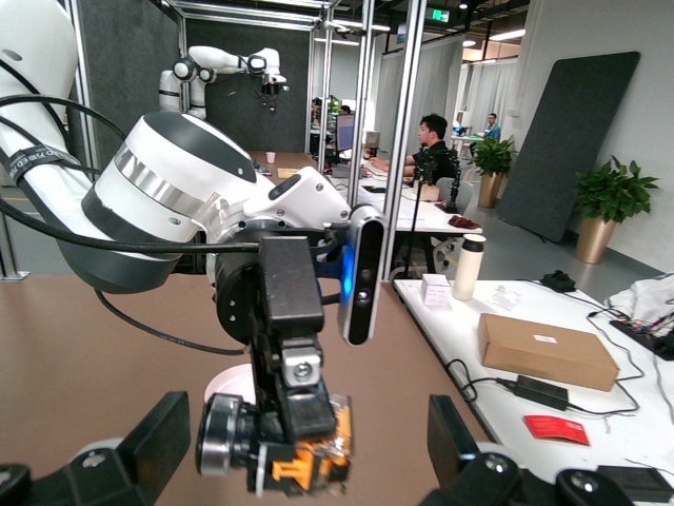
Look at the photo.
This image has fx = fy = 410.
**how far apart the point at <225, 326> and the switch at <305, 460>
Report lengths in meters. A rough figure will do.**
About 0.11m.

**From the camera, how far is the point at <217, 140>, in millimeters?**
About 335mm.

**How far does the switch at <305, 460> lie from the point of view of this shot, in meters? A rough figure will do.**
About 0.25m.

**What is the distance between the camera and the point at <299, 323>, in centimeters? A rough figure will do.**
About 25cm.

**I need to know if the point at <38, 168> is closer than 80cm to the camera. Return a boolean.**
True

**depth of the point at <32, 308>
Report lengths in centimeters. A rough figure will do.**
About 104cm.

